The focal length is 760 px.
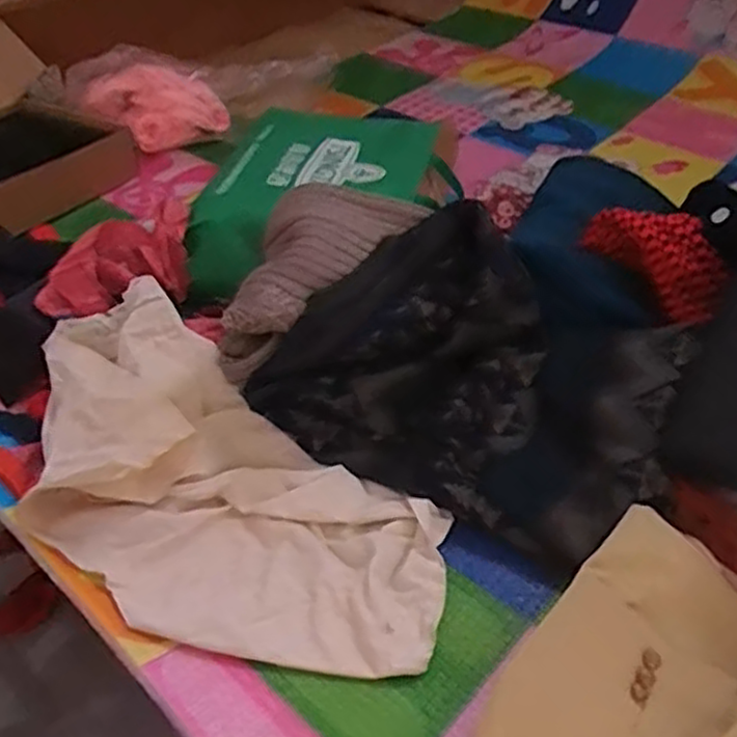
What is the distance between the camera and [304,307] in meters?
0.76

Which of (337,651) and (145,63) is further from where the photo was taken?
(145,63)

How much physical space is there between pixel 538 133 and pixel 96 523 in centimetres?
108.7

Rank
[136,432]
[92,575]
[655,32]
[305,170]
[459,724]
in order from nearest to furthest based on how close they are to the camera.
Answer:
[459,724] < [92,575] < [136,432] < [305,170] < [655,32]

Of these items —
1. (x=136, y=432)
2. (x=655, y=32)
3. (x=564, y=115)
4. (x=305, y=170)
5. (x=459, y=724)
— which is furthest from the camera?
(x=655, y=32)

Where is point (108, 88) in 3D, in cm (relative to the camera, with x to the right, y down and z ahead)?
(-45.1, -48.5, 132.8)

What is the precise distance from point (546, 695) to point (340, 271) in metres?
0.43

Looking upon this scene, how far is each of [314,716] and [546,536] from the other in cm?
25.2

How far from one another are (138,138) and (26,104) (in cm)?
21.9

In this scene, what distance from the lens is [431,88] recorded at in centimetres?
156.5

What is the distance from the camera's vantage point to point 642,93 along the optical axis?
1511 mm

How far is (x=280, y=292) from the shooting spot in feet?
2.45

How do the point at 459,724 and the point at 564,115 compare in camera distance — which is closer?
the point at 459,724

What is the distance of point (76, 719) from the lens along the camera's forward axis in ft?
3.66

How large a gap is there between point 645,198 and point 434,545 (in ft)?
2.00

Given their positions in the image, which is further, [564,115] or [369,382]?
[564,115]

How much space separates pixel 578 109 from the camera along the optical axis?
147.8cm

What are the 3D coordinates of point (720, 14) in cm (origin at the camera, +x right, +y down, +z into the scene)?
(75.2, -75.6, 162.2)

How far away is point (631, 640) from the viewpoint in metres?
0.59

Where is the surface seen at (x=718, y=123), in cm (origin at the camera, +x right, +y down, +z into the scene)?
(66.1, -46.3, 143.4)

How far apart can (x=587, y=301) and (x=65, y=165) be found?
2.546 ft

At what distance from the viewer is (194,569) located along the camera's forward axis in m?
0.67

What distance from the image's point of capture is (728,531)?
0.69 m
